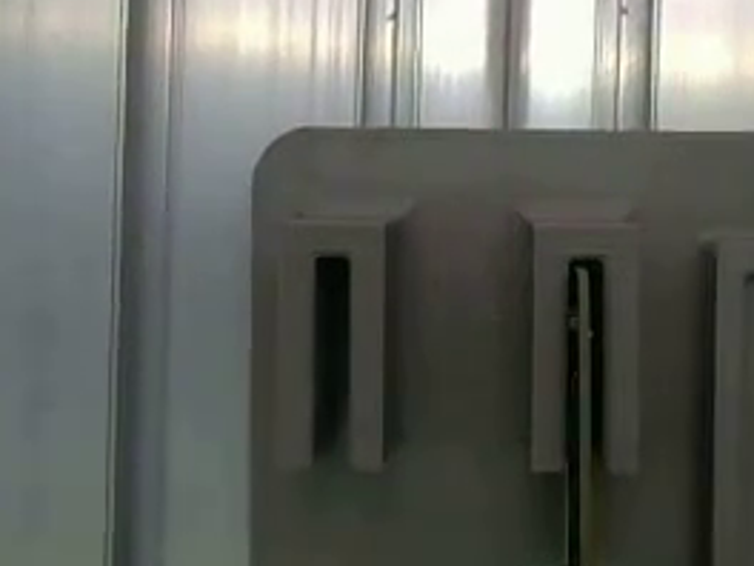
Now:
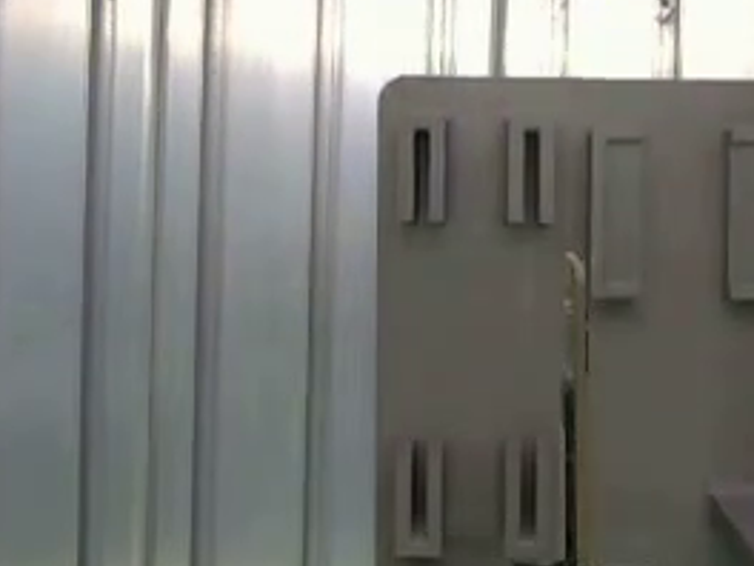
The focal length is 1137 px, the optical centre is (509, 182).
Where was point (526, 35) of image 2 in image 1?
[564, 30]
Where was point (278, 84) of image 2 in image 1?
[48, 140]
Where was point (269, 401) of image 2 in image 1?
out of view
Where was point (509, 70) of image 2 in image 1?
[531, 103]
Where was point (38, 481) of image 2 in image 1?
out of view
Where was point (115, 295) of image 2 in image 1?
out of view
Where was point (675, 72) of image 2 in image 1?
out of view
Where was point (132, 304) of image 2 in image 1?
out of view
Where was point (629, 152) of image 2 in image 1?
out of view
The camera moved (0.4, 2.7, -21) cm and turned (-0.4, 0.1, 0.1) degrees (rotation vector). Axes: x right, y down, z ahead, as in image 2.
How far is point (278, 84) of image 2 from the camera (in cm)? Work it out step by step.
In image 1: (48, 140)
Lens distortion: small
Without the rotation = (48, 140) rotated by (0.4, -0.1, -0.1) degrees = (45, 133)
Shift in x = 45 - 278 = -233 px
Pixels from centre = 45 - 509 = -464 px
Depth = (focal length · move right - pixels from centre · move ahead) / shift = (1137 · 0.4 - (-464) · (-21)) / (-233) = (454.8 - 9744) / (-233) = -9289.2 / (-233) = 39.9 cm
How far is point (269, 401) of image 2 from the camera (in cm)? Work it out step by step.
In image 1: out of view, so can't triangulate
Estimated depth ≈ 39.9 cm
